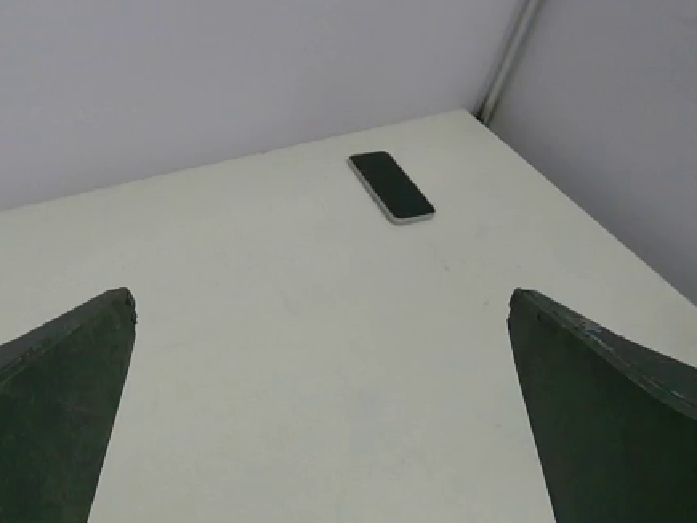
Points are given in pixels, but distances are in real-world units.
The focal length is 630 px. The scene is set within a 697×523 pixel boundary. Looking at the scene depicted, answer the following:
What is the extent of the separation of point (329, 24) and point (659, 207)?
52.8 centimetres

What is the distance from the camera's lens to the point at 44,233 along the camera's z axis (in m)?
0.695

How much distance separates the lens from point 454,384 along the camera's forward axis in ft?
2.223

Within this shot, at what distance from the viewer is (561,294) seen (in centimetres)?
80.9

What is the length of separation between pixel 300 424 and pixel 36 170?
1.346 ft

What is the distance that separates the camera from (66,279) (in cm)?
66.0

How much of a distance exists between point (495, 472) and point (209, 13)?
22.05 inches

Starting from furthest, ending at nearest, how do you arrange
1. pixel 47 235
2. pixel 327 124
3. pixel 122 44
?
pixel 327 124 > pixel 47 235 > pixel 122 44

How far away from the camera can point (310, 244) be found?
2.541 feet

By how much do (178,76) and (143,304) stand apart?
0.263 m

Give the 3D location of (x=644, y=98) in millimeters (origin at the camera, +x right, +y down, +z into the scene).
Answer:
(409, -225, 866)

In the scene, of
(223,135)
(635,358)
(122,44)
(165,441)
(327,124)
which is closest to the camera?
(635,358)

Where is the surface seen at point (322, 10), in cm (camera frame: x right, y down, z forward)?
(-3.2, -30.8, 75.7)

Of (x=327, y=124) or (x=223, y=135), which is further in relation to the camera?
(x=327, y=124)

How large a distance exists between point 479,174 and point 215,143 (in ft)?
1.304

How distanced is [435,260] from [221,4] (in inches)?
15.60

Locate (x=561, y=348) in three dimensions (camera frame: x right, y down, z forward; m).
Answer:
(0.040, 0.016, 0.119)

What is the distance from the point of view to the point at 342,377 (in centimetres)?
65.2

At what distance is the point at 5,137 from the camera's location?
64.3 centimetres

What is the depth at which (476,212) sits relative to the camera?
887mm

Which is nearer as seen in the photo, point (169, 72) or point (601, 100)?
point (169, 72)

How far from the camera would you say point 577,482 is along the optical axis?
4.45 inches

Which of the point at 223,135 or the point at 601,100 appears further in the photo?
the point at 601,100
